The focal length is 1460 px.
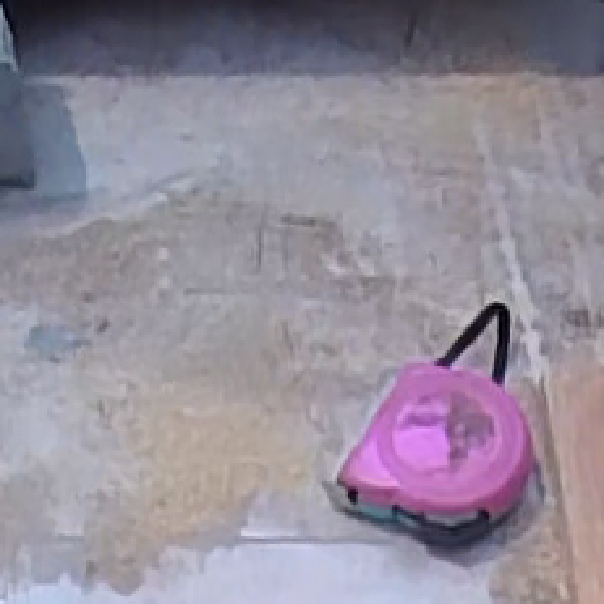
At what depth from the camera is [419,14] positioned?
88.2 centimetres

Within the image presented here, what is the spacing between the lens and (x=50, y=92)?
2.892 feet

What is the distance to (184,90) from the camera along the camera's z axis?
0.889 metres

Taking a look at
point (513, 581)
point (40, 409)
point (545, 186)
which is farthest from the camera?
point (545, 186)

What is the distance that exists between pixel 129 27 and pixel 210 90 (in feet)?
0.198

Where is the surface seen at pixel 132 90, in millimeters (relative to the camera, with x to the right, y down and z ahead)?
(-102, -126, 886)

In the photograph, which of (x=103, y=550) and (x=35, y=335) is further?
(x=35, y=335)

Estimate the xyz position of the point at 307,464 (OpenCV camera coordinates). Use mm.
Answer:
(3, 81, 726)

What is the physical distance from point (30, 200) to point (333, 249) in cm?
17.3

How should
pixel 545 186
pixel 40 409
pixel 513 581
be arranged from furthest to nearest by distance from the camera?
pixel 545 186, pixel 40 409, pixel 513 581

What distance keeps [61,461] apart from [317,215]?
20.8 centimetres

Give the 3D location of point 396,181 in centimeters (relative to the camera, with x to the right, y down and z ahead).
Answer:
(5.3, -6.7, 84.3)

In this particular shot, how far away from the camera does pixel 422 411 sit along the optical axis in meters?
0.689

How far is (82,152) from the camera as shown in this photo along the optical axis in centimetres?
85.1

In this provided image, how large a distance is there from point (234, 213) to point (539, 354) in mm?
188

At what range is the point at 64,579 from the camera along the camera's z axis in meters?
0.679

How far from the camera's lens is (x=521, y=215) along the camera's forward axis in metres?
0.824

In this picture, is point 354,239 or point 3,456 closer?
point 3,456

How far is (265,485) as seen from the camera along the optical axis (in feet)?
2.354

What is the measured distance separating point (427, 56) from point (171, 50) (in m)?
0.151

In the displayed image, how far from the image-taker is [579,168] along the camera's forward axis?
0.843 metres

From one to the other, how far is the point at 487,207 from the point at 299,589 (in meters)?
0.257

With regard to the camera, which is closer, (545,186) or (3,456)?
(3,456)
